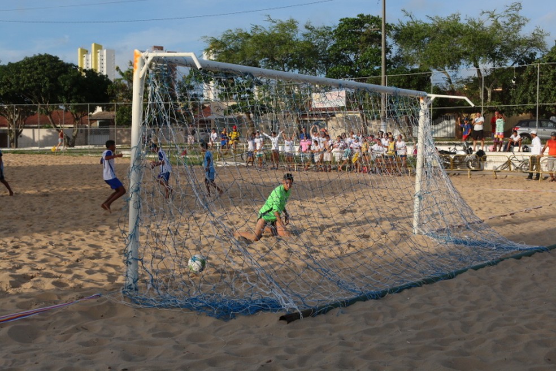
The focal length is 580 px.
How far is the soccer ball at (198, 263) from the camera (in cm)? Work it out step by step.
Opposite edges: (196, 254), (196, 273)
Real size ≈ 19.1 cm
Apparent size = 273 − 254 = 19 px
Depth = focal length × real size ÷ apparent size = 580 × 19.1 ÷ 19 = 583.1 cm
